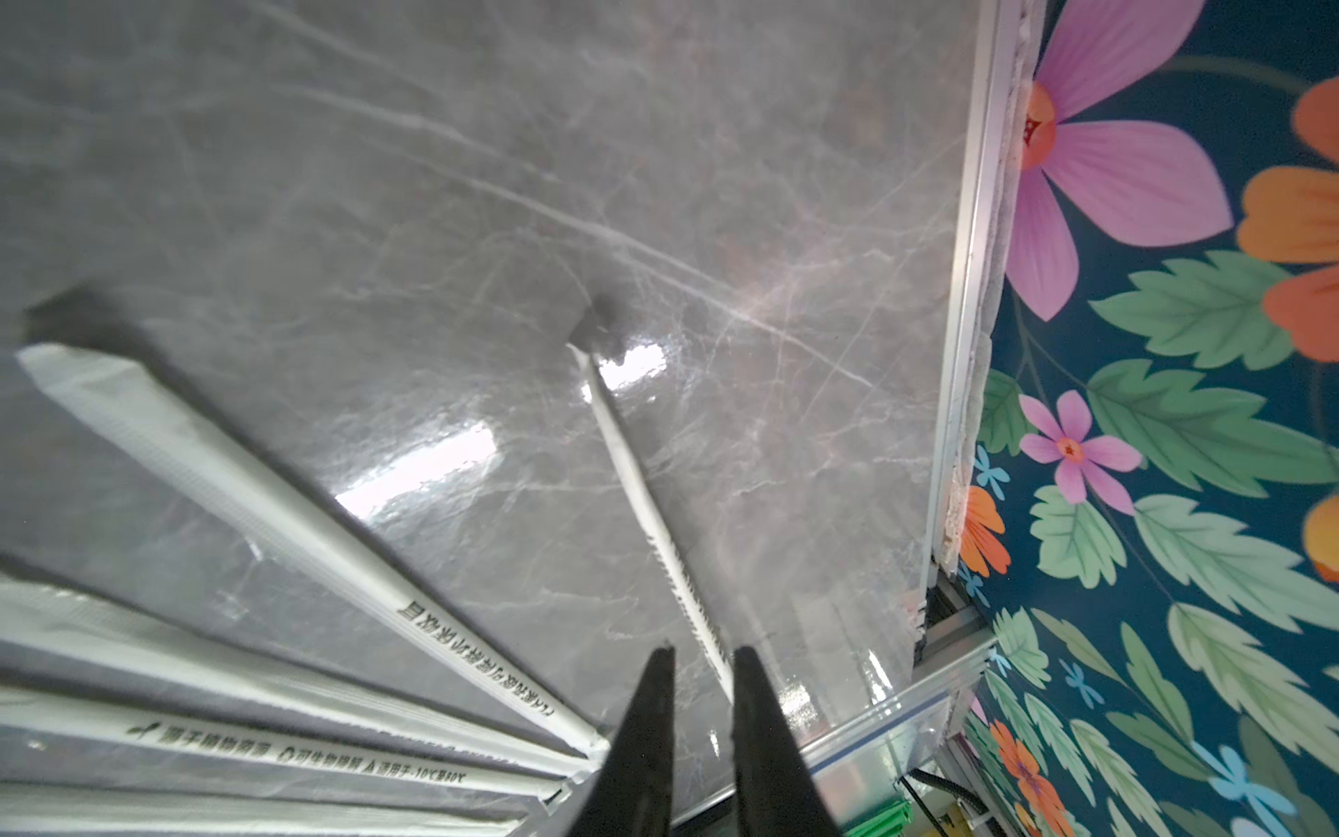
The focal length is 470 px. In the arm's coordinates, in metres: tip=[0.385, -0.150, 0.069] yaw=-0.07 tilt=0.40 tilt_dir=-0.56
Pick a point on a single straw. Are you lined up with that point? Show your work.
Single straw: pixel (637, 492)
Spot straight below the gripper: (629, 485)
Error right in the picture ≈ 0.002 m
Error up in the picture ≈ -0.004 m
Picture right, in the arm's axes = (cos(yaw), sin(yaw)) = (cos(-0.07), sin(-0.07)) = (0.998, -0.070)
Picture up, in the arm's axes = (-sin(yaw), cos(yaw)) = (0.070, 0.998)
Move = error right * picture right + error up * picture up = 0.002 * (0.998, -0.070) + (-0.004) * (0.070, 0.998) = (0.002, -0.004) m
Target = tip + move = (0.385, -0.150) + (0.002, -0.004) = (0.387, -0.154) m
Length of the move = sqrt(0.002^2 + (-0.004)^2) = 0.004 m
Lined up (within 0.02 m)? 0.004 < 0.02, so yes
